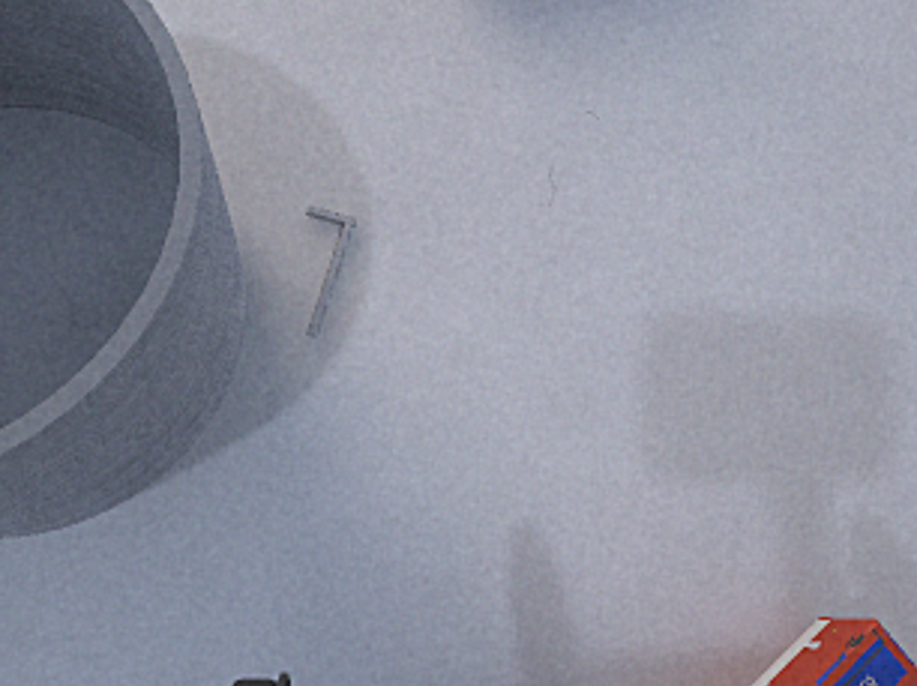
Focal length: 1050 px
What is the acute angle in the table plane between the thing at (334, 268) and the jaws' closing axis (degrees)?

75°

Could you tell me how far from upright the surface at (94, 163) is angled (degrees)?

90°

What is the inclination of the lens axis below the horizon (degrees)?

75°

